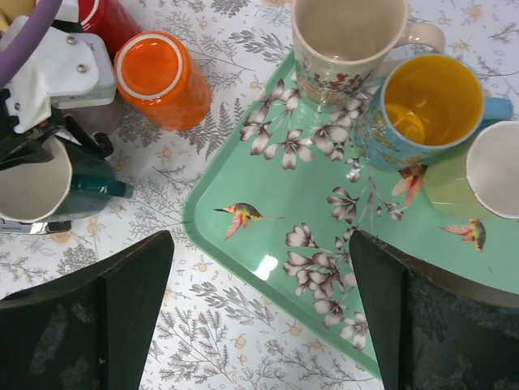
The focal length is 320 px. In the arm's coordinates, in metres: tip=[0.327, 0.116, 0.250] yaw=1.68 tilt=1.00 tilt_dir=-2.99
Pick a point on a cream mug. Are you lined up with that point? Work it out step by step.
Cream mug: at (345, 38)
Spot straight below the gripper: (275, 239)
Gap right in the picture ≈ 0.081 m
Gap up in the picture ≈ 0.216 m
Picture right, in the arm's axes = (cos(yaw), sin(yaw)) = (cos(1.68), sin(1.68)) = (-0.109, 0.994)
Picture up, in the arm's axes = (-sin(yaw), cos(yaw)) = (-0.994, -0.109)
Move = gap right × picture right + gap up × picture up = 0.081 × (-0.109, 0.994) + 0.216 × (-0.994, -0.109) = (-0.224, 0.057) m
Goal = tip + move = (0.327, 0.116) + (-0.224, 0.057) = (0.103, 0.173) m
Length of the move = √((-0.224)² + 0.057²) = 0.231 m
Lined up (within 0.02 m)? 0.231 ≥ 0.02, so no
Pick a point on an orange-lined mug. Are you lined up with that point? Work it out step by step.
Orange-lined mug: at (160, 81)
Spot straight below the gripper: (275, 239)
Gap right in the picture ≈ -0.111 m
Gap up in the picture ≈ 0.160 m
Picture right, in the arm's axes = (cos(yaw), sin(yaw)) = (cos(1.68), sin(1.68)) = (-0.109, 0.994)
Picture up, in the arm's axes = (-sin(yaw), cos(yaw)) = (-0.994, -0.109)
Move = gap right × picture right + gap up × picture up = -0.111 × (-0.109, 0.994) + 0.160 × (-0.994, -0.109) = (-0.147, -0.128) m
Goal = tip + move = (0.327, 0.116) + (-0.147, -0.128) = (0.180, -0.012) m
Length of the move = √((-0.147)² + (-0.128)²) = 0.195 m
Lined up (within 0.02 m)? 0.195 ≥ 0.02, so no
